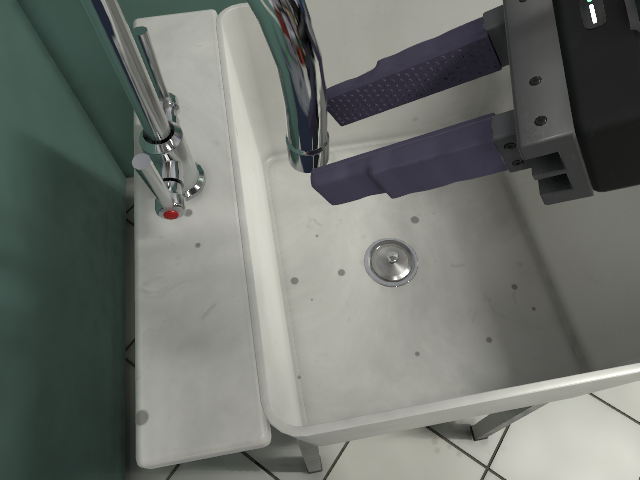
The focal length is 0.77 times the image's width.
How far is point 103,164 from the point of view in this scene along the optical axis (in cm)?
139.4

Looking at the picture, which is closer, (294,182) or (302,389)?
(302,389)

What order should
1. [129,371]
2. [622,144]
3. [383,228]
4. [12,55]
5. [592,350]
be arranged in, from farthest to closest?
[129,371] → [12,55] → [383,228] → [592,350] → [622,144]

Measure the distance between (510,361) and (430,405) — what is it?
1.253ft

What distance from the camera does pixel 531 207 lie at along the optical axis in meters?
0.844

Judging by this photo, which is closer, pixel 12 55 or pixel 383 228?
pixel 383 228

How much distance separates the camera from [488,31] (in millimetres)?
241

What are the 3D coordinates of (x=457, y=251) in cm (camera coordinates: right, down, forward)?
(23.3, 2.0, 84.5)

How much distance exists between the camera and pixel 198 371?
0.446 m

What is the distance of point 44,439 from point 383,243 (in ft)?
2.215

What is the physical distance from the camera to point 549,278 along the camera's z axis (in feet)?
2.677

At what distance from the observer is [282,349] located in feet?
2.106

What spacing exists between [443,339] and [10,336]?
0.695 meters

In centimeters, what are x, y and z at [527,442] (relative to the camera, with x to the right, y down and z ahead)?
(50.6, 49.4, 121.4)

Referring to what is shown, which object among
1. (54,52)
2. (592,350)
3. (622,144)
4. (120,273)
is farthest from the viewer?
(120,273)

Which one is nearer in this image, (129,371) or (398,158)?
(398,158)

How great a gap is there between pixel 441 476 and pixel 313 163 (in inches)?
43.96

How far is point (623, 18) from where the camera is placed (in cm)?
18.8

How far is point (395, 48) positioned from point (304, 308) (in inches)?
17.09

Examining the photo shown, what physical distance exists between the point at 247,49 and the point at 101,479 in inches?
36.40

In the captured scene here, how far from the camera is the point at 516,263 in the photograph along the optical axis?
833 millimetres

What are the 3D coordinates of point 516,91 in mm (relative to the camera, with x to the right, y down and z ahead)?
(80, -60, 202)

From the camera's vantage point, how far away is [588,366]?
0.748m
